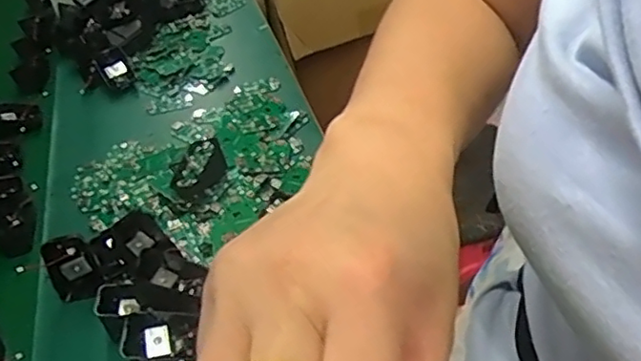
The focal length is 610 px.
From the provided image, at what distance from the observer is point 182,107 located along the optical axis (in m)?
0.880

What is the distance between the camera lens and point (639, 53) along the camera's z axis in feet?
0.461

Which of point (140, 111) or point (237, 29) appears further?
point (237, 29)

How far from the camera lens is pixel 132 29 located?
0.993m

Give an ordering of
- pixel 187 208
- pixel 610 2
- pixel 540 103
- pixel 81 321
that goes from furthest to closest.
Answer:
pixel 187 208, pixel 81 321, pixel 540 103, pixel 610 2

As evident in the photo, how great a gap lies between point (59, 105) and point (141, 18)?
0.220m

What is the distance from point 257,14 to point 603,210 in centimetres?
97.4

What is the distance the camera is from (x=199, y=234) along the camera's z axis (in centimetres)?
64.2

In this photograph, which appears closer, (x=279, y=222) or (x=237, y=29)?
(x=279, y=222)

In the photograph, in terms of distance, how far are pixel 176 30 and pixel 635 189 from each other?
96.4 cm

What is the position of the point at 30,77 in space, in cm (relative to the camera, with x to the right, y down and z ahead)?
(-48.0, -16.9, 101.5)

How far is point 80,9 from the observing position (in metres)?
0.993

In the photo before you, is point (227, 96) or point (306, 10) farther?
point (306, 10)

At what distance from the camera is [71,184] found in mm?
763

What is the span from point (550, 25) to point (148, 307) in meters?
0.456

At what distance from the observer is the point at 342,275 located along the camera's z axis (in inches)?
6.02

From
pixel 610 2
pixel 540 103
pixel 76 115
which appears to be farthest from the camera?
pixel 76 115

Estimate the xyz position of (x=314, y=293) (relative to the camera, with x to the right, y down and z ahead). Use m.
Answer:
(-0.002, 0.028, 0.152)

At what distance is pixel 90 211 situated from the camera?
0.719 meters

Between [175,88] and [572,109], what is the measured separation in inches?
30.90

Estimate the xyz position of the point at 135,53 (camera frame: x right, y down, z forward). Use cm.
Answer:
(-29.4, -20.1, 97.8)

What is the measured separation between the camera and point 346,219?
17.3 centimetres
